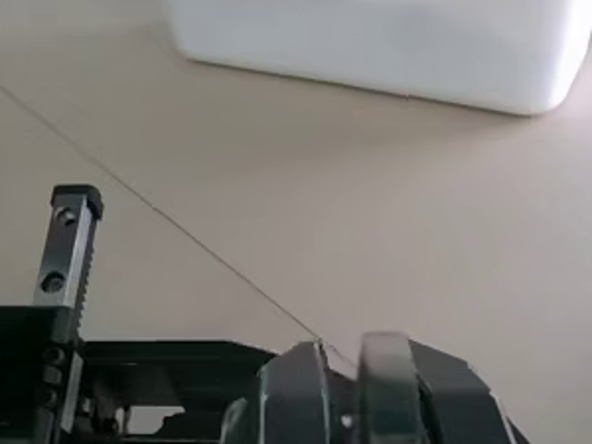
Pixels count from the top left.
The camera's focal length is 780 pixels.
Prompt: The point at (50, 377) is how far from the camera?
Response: It's 0.166 metres away.

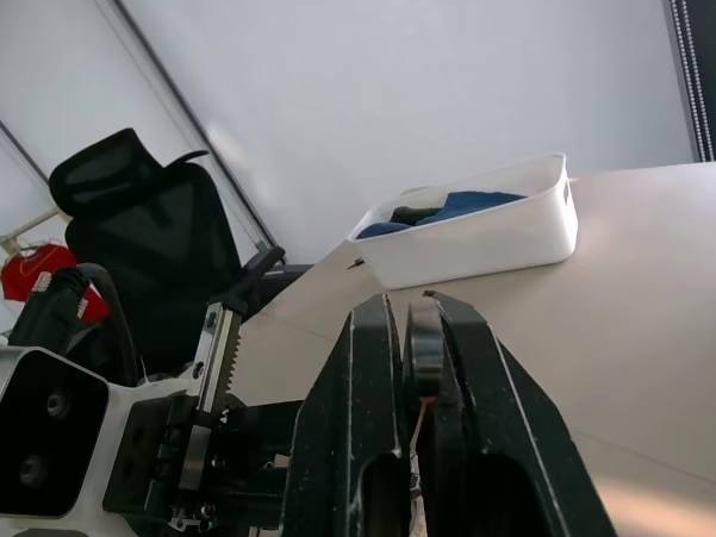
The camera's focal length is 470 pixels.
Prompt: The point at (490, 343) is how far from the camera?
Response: It's 0.075 metres away.

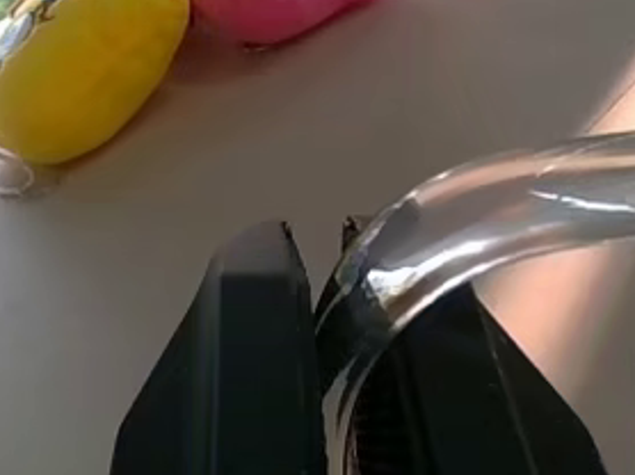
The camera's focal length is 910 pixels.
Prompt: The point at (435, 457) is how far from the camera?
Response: It's 0.066 metres away.

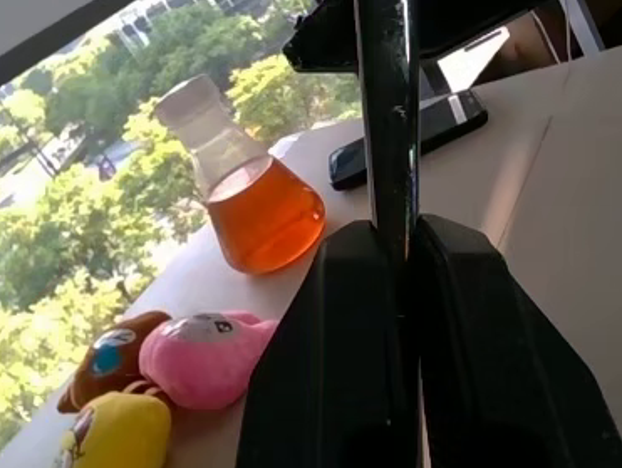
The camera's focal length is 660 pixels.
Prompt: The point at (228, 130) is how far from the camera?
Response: It's 0.530 metres away.

